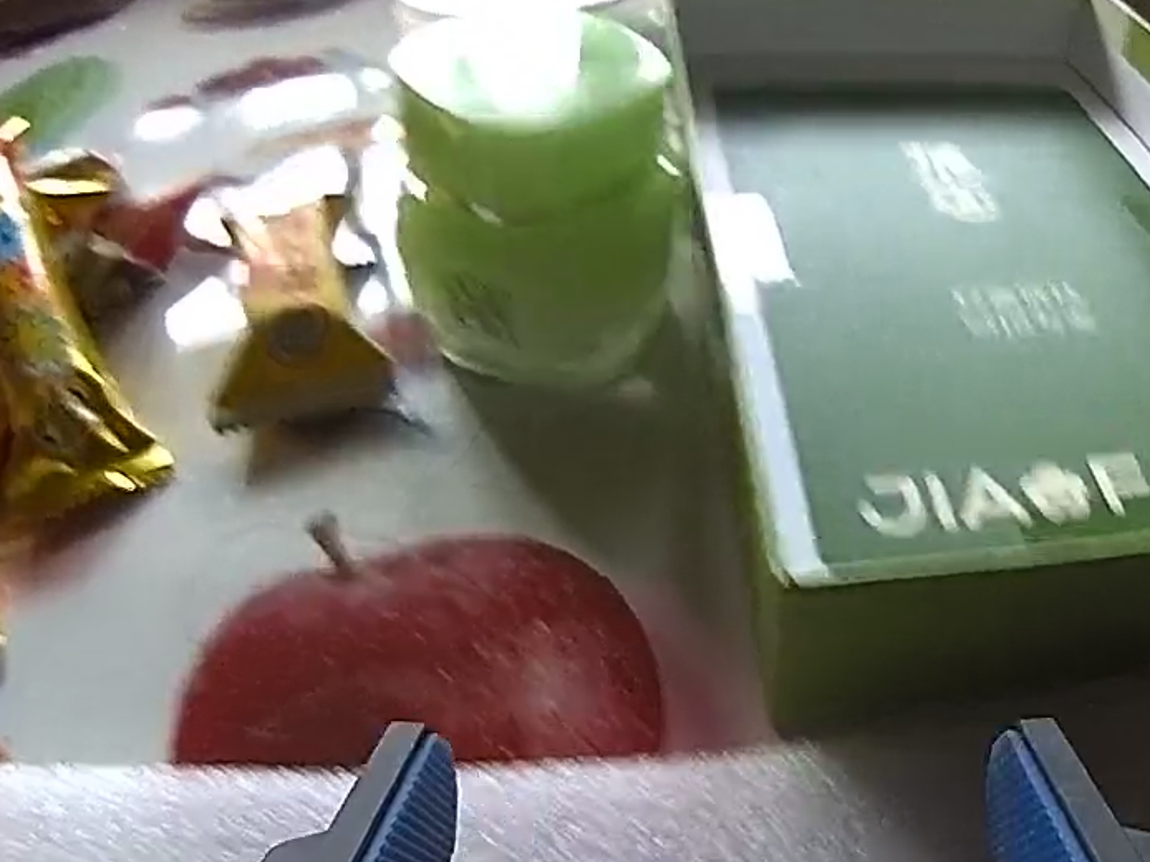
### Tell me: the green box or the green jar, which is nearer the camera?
green jar

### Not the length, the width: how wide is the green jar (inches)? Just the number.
2.2

